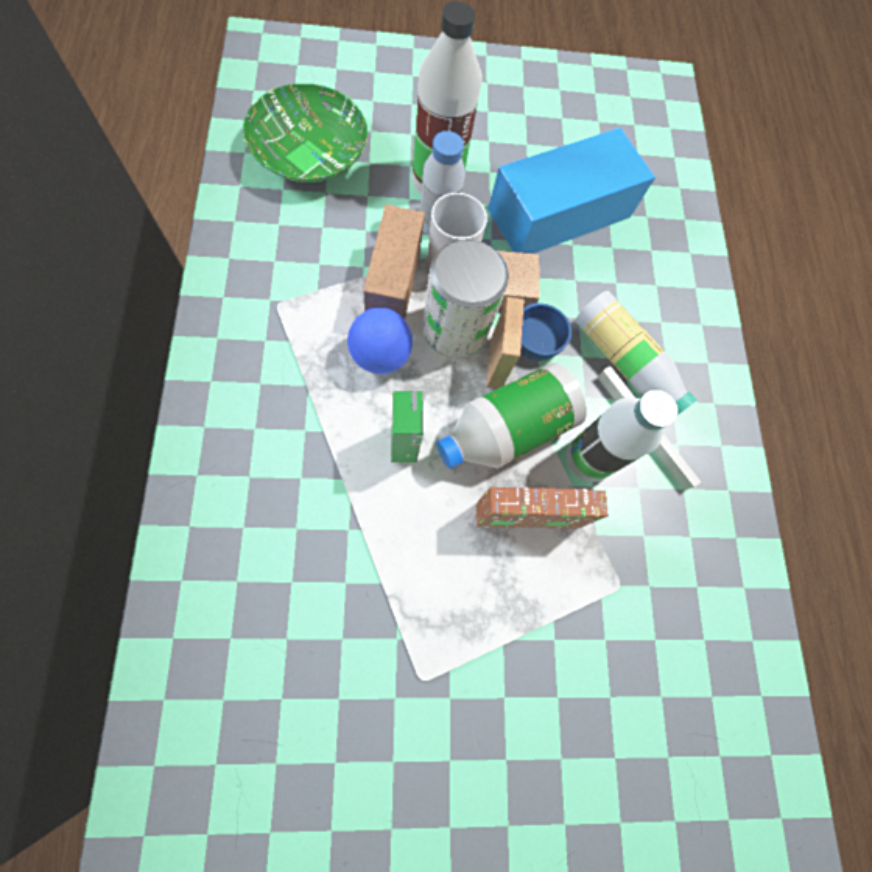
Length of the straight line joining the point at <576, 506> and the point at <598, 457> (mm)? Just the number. 60
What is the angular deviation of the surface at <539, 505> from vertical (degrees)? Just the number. 89
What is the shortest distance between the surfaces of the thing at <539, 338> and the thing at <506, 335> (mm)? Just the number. 6
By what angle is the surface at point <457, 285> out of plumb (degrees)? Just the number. 90
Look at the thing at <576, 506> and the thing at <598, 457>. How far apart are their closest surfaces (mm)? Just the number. 30
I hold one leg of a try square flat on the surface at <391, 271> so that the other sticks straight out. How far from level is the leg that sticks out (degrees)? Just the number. 90
